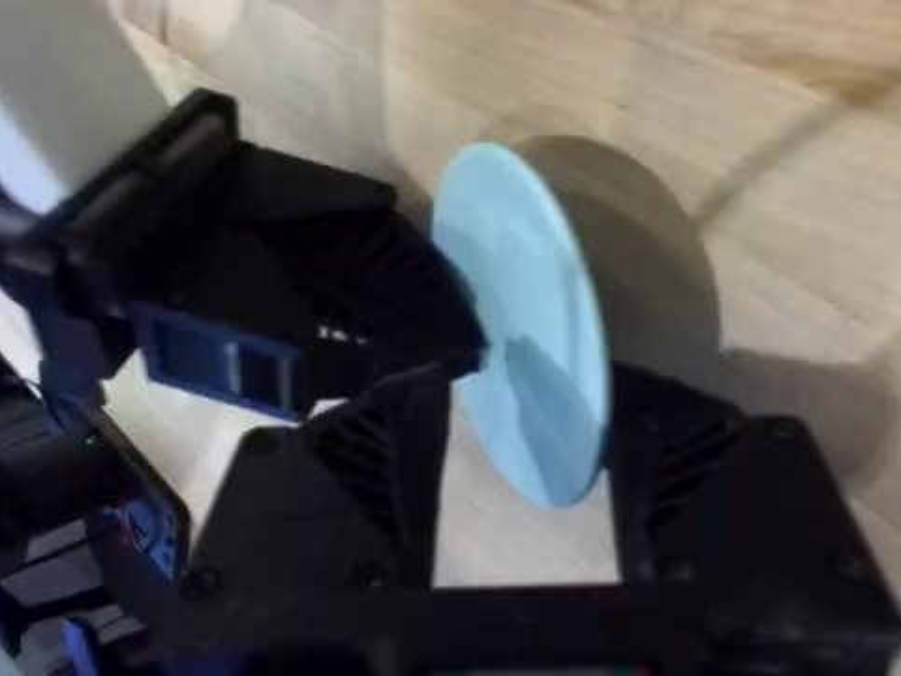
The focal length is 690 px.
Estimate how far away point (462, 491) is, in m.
0.288
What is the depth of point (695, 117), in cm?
18.9
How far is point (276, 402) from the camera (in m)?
0.207
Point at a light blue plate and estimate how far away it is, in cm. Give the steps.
Position in the image: (535, 395)
Opposite edges: (495, 145), (554, 506)
Apparent span = √((554 − 495)² + (506 − 145)²) = 366 px
True span ≈ 10.8 cm
Depth = focal length × true span / apparent span = 690 × 10.8 / 366 = 20.4 cm
